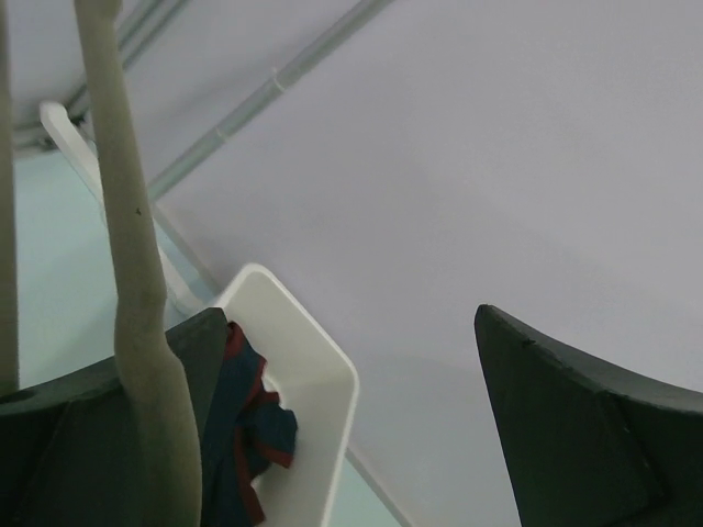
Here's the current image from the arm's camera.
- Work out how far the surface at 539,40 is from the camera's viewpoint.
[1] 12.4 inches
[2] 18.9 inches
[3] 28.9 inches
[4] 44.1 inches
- [2]
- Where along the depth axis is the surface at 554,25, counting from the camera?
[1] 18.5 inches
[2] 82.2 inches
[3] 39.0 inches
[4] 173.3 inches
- [1]
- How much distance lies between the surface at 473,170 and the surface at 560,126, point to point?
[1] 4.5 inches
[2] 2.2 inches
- [1]
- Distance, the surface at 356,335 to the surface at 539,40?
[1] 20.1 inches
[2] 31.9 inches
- [1]
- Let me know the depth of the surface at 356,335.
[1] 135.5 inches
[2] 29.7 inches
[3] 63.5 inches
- [2]
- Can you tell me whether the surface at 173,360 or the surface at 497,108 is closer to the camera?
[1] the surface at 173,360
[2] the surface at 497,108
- [1]
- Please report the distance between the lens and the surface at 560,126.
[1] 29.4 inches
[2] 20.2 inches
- [2]
